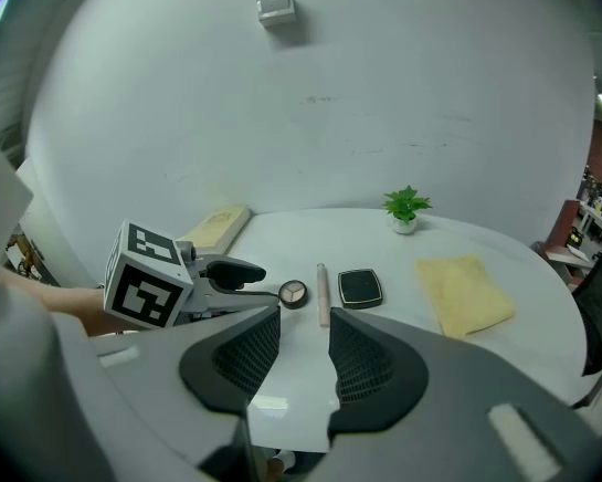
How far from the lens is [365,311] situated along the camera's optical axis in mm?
244

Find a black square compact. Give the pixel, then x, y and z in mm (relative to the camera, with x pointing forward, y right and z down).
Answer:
[360,289], at (258, 96, 79)

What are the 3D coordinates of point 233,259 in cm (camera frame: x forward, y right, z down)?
(25.8, -10.7, 3.0)

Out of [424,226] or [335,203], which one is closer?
[424,226]

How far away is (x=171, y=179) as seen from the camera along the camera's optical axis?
1.692 feet

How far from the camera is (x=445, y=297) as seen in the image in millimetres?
217

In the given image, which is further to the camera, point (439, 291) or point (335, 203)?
point (335, 203)

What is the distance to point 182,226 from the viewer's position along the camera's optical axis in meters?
0.645

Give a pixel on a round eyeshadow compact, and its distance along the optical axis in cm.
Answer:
(292,293), 28.2 cm

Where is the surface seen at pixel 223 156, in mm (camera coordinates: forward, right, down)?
(457, -241, -258)

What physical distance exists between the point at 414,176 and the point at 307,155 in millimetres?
338

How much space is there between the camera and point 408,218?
30.8cm

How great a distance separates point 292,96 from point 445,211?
0.629 metres

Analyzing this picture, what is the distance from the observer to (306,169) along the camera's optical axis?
0.465 metres

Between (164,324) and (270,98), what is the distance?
50.4 cm

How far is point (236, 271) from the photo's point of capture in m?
0.252

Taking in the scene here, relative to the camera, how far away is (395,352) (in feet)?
0.172

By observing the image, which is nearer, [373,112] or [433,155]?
[373,112]

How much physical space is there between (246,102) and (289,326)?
0.532 meters

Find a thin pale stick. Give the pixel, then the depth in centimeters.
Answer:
[321,295], 27.2 centimeters
